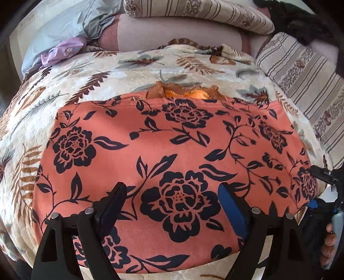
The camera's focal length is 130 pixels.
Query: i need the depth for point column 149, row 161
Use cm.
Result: 13.7
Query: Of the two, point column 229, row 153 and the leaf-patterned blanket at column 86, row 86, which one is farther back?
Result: leaf-patterned blanket at column 86, row 86
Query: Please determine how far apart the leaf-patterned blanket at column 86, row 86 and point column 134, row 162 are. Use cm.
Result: 27.6
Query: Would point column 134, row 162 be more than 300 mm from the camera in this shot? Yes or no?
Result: No
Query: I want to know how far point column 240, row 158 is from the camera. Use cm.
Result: 15.2
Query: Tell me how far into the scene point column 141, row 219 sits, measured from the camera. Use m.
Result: 0.104
